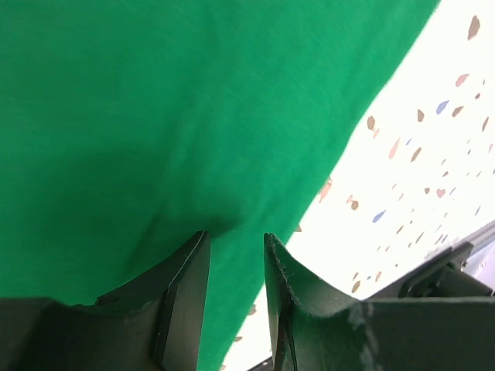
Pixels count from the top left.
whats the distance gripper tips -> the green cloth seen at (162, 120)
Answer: 6.5cm
